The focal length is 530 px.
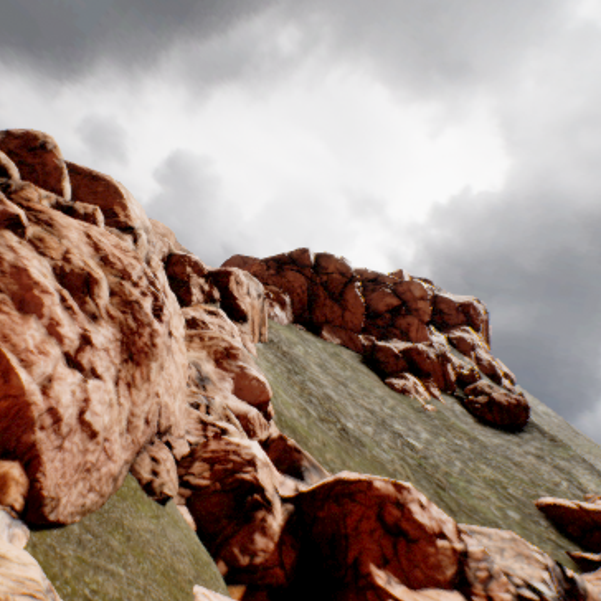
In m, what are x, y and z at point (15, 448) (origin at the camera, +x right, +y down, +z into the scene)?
(-4.97, 2.59, 8.70)

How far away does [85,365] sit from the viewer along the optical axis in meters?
10.6

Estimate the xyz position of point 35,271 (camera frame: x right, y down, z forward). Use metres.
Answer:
(-5.75, -0.61, 10.74)

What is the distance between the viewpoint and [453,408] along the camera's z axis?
62151 millimetres

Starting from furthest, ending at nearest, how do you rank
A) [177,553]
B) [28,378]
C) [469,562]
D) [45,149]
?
1. [45,149]
2. [469,562]
3. [177,553]
4. [28,378]

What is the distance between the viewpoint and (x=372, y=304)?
79.0 m

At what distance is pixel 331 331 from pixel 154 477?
52895mm

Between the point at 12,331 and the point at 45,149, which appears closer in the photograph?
the point at 12,331

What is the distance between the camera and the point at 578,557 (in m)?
37.7

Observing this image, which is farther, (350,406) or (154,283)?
(350,406)

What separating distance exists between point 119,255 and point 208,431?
805 cm

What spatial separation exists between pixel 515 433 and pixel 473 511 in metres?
25.3

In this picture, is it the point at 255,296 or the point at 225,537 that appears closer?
the point at 225,537

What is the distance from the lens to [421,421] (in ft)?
176

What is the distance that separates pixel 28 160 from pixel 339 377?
40.7m

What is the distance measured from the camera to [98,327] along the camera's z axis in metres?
11.4

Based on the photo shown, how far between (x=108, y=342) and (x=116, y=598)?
5.00 meters

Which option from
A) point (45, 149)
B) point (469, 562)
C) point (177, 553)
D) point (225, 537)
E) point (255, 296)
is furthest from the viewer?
point (255, 296)

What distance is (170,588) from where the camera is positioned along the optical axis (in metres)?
9.90

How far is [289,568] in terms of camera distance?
1298 centimetres

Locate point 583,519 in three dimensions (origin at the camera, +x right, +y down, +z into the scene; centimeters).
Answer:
(2024, 1593, 4246)

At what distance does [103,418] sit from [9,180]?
706 cm

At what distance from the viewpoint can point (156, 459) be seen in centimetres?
1303
